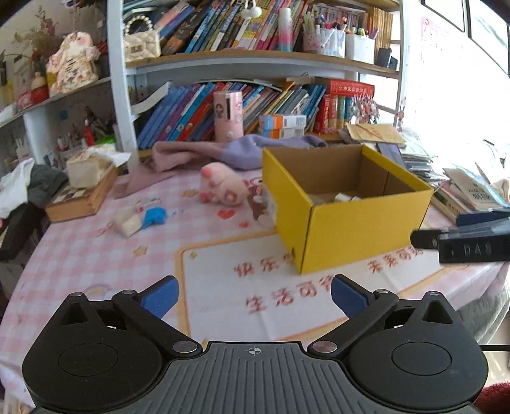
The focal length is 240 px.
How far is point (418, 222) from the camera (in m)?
0.34
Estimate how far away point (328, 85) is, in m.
0.74
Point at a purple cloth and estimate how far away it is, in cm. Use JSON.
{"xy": [204, 153], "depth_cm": 59.0}
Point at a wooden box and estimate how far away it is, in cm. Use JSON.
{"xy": [79, 197], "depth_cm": 43.4}
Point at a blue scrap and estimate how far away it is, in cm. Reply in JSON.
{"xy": [154, 217], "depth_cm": 42.3}
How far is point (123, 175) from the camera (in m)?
0.62
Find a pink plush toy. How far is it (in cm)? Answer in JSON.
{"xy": [222, 186], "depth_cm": 45.4}
